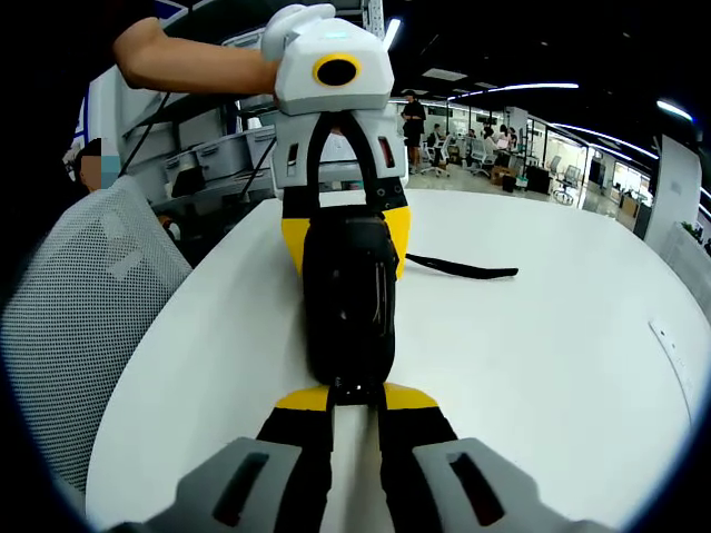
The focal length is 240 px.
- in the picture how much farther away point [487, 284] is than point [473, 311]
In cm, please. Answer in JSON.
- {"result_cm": 2.7}
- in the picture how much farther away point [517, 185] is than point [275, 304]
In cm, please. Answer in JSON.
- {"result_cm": 330.3}
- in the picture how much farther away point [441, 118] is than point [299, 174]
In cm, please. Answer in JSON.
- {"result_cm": 464.7}
